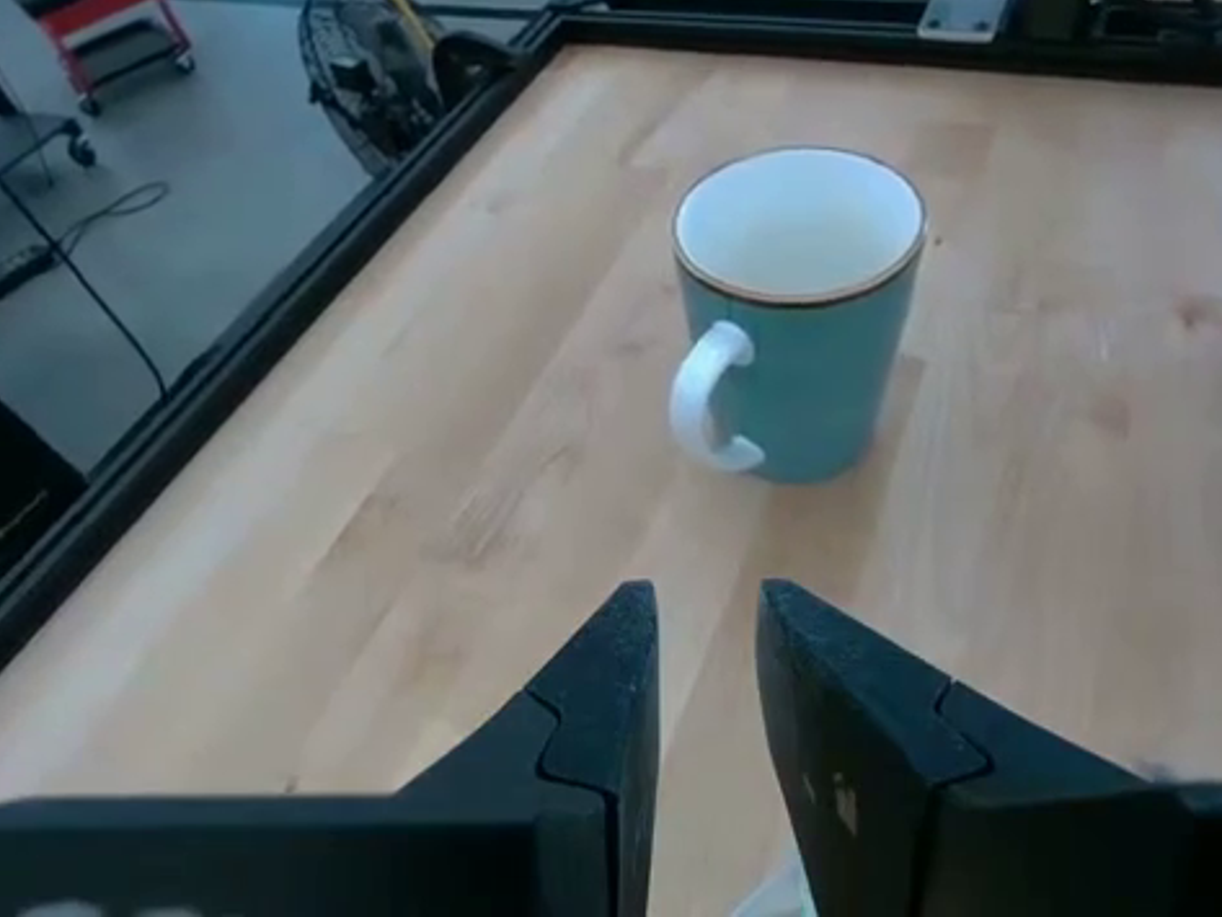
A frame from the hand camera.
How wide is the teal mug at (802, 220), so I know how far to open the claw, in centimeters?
About 8.5 centimeters, judging by the image.
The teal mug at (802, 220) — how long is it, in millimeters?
Roughly 136 millimeters.
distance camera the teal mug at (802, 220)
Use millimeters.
Depth: 313 millimeters.
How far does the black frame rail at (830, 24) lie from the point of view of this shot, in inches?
It's roughly 24.1 inches from the lens.
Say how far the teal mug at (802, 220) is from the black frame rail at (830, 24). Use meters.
The distance is about 0.388 meters.
